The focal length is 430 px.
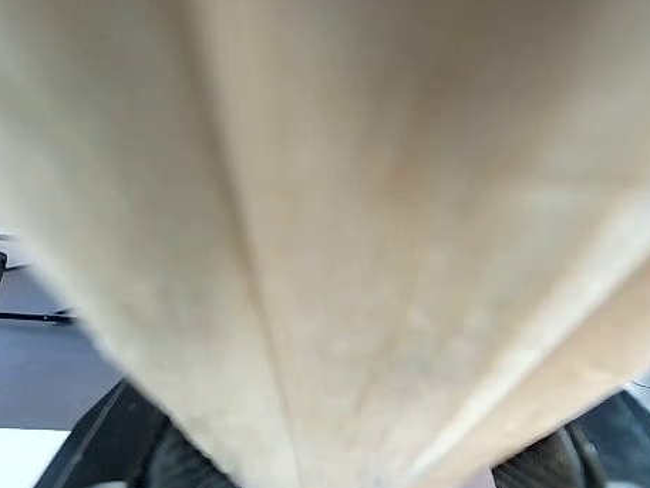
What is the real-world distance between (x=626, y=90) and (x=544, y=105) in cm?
1.2

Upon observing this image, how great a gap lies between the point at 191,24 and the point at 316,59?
0.079ft

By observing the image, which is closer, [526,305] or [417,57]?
[526,305]

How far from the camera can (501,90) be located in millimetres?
65

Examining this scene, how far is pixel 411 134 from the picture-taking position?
67mm

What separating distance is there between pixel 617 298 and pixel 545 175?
2.1 centimetres

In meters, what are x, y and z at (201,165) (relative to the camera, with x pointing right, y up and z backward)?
(-0.018, 0.011, -0.064)

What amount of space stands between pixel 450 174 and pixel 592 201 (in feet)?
0.064

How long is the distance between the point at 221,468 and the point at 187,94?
0.197ft

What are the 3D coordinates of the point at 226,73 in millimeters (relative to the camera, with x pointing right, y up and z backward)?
(-16, 28, -75)

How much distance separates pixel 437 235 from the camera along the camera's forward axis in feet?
0.178

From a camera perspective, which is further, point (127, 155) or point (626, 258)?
point (127, 155)

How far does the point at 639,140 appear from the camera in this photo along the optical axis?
0.061 m

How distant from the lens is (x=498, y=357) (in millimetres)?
48

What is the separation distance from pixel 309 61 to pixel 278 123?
1.1cm

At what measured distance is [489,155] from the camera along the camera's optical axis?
0.064 m

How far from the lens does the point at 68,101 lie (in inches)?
3.20

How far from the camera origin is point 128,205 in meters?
0.065

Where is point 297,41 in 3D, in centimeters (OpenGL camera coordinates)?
(-0.4, 3.3, -7.3)

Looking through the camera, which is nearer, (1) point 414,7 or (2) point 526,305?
(2) point 526,305

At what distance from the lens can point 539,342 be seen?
0.151ft
